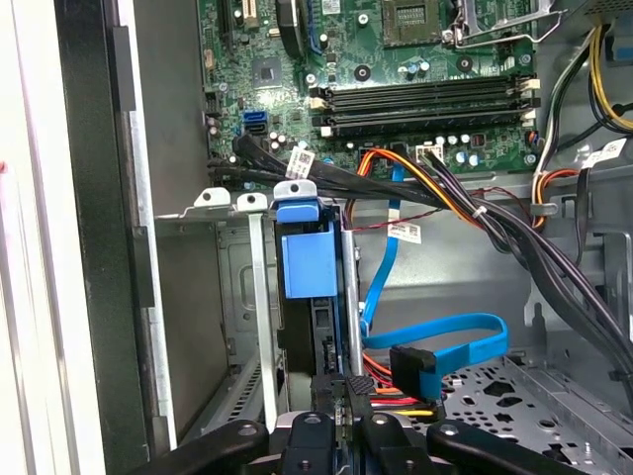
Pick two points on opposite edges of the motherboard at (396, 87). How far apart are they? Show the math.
Physical size ≈ 24.1 cm
Opposite edges: (204, 87), (537, 87)
Size in pixels = 537 - 204 = 333 px
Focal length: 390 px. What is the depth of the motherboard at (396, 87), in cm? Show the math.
Distance = focal length · physical size / size in pixels = 390 · 24.1 / 333 = 28.2 cm
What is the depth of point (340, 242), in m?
0.172
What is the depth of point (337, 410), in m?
0.129
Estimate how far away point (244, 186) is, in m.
0.299
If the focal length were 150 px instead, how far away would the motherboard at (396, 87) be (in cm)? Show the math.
Distance = focal length · physical size / size in pixels = 150 · 24.1 / 333 = 10.9 cm
